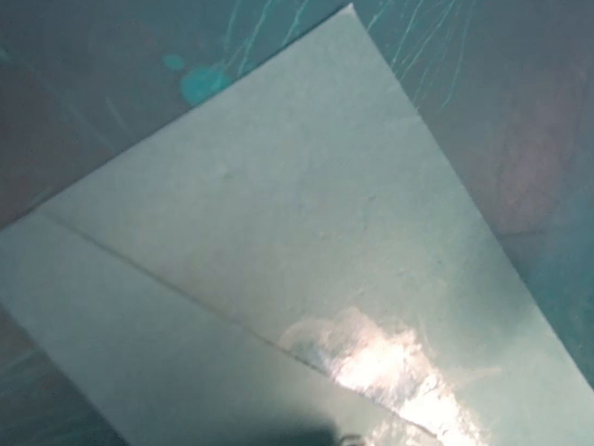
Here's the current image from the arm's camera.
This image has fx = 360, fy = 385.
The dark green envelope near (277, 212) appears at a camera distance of 96 millimeters.
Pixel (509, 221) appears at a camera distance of 112 millimeters.
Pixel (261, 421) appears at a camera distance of 90 millimeters.
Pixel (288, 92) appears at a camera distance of 100 millimeters.
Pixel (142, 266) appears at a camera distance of 89 millimeters.
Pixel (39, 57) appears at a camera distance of 89 millimeters.
